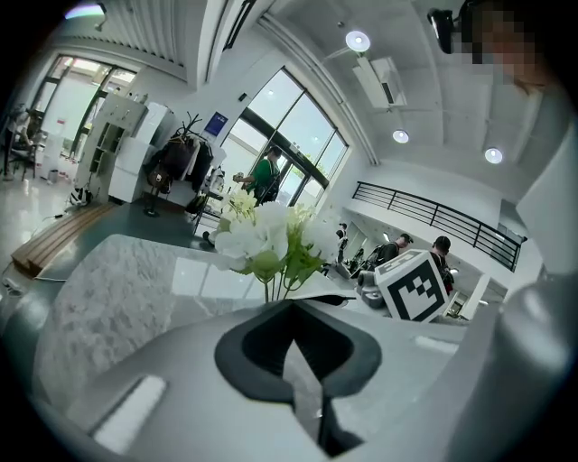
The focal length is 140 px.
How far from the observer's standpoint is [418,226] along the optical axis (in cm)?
344.3

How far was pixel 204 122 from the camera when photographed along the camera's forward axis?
78.85 inches

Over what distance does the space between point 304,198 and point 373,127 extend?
421.2cm

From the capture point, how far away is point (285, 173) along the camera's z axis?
379.8cm

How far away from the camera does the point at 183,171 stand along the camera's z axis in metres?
1.892

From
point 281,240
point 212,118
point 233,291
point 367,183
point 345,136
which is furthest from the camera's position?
point 367,183

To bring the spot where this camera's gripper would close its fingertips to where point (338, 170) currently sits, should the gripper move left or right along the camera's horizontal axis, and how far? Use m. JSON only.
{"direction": "right", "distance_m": 1.723}

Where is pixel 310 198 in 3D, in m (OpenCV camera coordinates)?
(0.660, -1.196, 4.686)

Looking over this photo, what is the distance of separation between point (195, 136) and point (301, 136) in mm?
2835

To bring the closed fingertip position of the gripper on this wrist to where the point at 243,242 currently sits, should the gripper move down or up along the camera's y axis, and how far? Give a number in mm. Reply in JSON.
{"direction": "up", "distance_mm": 45}

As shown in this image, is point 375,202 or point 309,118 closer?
point 309,118

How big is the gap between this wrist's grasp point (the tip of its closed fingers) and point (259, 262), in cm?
4.6

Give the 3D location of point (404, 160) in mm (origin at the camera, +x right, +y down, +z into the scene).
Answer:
(4418, -2862, 4065)

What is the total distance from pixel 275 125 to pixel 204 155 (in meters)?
2.060

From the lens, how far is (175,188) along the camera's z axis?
7.080 ft

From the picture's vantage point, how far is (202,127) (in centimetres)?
203.7

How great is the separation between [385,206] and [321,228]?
5559 mm

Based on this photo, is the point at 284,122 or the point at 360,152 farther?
the point at 360,152

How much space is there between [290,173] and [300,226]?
4.143m

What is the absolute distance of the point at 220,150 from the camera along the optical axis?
2314mm

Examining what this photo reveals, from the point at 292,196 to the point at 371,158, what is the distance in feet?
12.783

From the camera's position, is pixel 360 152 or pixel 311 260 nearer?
pixel 311 260

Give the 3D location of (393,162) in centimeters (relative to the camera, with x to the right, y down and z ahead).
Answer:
(413.2, -285.1, 441.8)

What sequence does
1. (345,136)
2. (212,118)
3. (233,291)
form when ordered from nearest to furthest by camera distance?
1. (233,291)
2. (212,118)
3. (345,136)

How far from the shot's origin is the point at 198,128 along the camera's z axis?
1.998 meters

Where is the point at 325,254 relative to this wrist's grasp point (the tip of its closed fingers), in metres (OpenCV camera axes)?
(0.025, -0.033, 0.018)

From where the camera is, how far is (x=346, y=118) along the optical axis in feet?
11.713
